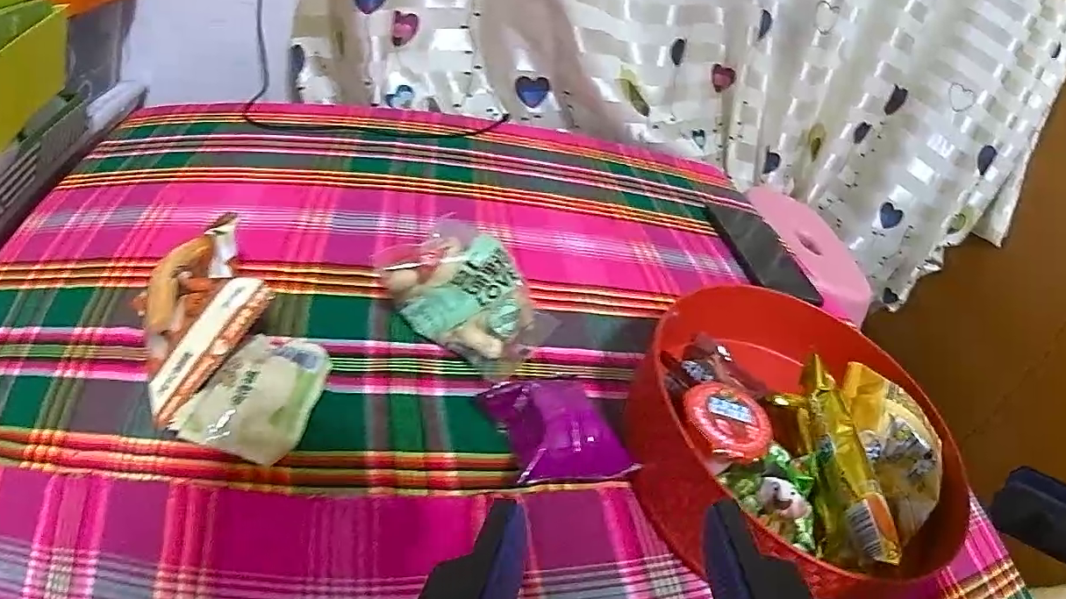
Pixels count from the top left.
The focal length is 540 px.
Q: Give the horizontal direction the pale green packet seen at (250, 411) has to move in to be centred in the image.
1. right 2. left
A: 1. right
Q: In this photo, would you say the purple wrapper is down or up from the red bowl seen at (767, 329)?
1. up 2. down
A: 2. down
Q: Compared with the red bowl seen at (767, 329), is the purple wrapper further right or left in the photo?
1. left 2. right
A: 1. left
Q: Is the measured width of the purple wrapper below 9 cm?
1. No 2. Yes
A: 2. Yes
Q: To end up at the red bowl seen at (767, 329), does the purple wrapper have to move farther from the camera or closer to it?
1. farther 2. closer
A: 1. farther
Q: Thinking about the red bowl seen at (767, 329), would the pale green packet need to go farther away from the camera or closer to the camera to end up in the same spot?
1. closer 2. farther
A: 2. farther
